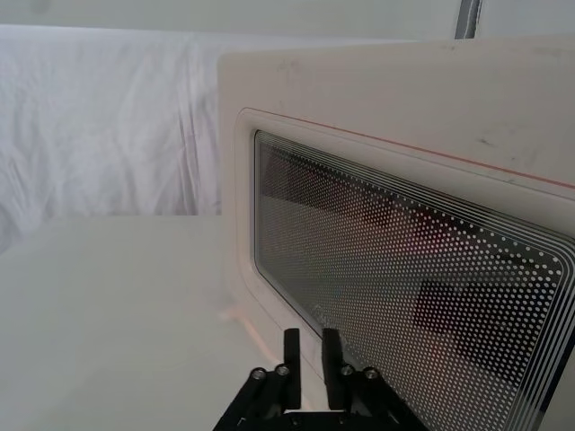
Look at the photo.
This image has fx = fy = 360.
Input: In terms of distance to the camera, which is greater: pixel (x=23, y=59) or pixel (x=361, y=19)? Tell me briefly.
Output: Looks like pixel (x=361, y=19).
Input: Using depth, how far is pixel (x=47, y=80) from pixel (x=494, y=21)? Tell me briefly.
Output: Somewhere around 0.943 m.
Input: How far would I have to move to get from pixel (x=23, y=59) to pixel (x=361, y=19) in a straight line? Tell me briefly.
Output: It's about 0.680 m.
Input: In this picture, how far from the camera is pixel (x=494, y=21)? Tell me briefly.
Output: I'd say 0.824 m.
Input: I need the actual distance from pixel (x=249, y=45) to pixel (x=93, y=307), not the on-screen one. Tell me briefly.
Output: About 0.475 m apart.
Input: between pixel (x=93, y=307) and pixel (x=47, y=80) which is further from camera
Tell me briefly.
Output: Farther: pixel (x=47, y=80)
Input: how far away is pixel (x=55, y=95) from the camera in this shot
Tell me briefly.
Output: About 0.600 m from the camera.
